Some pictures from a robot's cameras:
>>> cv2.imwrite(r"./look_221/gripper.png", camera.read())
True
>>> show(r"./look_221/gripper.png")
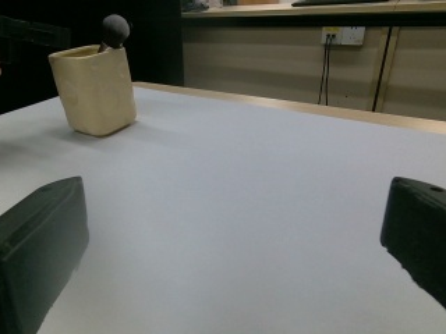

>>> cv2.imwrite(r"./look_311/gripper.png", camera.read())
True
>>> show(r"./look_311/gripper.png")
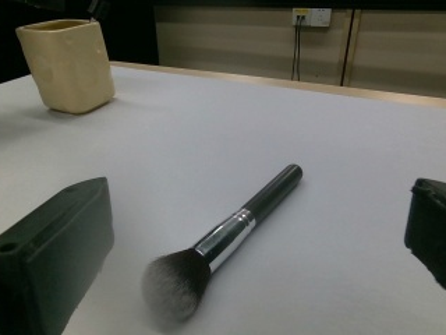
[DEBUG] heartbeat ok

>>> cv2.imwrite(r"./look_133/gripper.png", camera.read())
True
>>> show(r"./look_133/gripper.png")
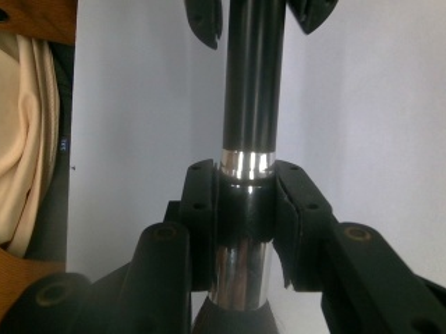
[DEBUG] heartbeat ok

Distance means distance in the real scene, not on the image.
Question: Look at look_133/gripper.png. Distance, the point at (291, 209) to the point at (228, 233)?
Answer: 2.0 cm.

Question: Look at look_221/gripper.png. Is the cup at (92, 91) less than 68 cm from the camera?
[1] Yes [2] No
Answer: [1]

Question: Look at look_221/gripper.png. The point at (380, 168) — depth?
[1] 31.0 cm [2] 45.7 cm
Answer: [1]

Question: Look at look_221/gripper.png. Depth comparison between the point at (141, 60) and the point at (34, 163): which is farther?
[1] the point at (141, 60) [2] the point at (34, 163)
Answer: [1]

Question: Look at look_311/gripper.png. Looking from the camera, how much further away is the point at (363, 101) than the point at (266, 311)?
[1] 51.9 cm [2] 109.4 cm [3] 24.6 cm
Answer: [3]

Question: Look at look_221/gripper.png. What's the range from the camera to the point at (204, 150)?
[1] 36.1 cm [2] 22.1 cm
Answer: [1]

